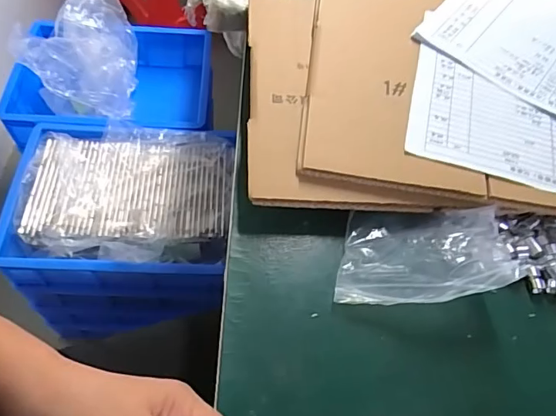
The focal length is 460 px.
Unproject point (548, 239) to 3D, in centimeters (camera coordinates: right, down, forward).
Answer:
(24.1, 2.8, 43.0)

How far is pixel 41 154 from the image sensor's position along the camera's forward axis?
840 millimetres

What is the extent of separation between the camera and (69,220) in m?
0.765

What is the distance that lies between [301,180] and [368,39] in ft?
0.631

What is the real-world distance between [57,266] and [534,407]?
2.159 ft

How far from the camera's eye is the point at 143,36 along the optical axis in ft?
3.528

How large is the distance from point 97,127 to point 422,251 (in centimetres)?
72.2

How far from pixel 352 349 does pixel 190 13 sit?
48.5 cm

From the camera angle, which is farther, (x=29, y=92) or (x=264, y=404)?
(x=29, y=92)

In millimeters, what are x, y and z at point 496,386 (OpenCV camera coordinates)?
(169, 139, 372)

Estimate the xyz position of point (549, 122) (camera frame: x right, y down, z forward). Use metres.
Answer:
(0.264, -0.083, 0.465)

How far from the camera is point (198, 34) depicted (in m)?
1.070

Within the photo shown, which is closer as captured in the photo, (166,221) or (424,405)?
(424,405)

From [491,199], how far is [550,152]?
0.086 m

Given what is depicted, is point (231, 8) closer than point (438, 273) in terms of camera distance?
No

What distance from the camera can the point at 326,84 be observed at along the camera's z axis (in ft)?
1.527

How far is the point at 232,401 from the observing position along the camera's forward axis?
33.3 cm

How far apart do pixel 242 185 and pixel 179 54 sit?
2.598 feet

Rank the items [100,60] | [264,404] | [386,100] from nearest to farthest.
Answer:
1. [264,404]
2. [386,100]
3. [100,60]

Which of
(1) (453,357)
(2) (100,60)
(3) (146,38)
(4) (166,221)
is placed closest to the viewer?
(1) (453,357)

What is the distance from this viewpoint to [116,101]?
906 millimetres

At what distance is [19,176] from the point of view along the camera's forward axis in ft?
2.634

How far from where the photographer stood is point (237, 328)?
36.6cm
